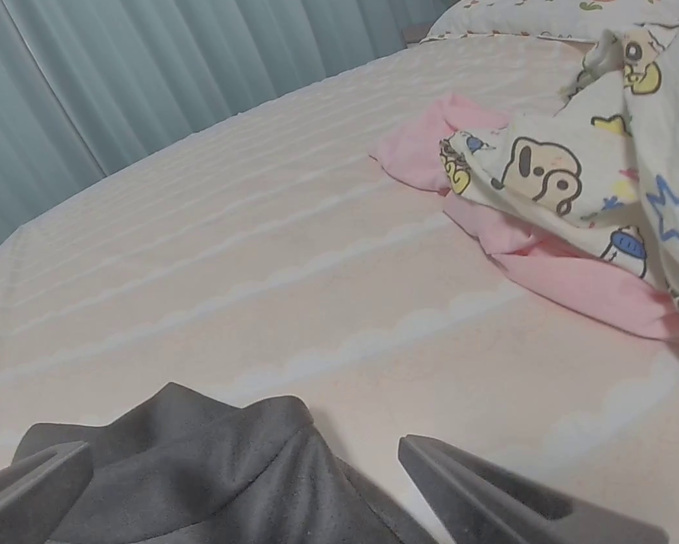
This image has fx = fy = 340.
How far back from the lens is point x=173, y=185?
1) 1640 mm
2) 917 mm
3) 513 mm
3) 513 mm
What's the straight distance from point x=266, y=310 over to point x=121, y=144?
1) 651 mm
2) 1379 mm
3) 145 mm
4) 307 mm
2) 1379 mm
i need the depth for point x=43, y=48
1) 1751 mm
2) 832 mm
2) 832 mm
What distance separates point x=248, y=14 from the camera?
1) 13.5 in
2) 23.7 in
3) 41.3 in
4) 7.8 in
3) 41.3 in
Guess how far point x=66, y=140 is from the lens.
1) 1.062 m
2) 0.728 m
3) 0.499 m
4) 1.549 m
1) 1.062 m
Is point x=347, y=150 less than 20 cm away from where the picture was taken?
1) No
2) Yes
1) No
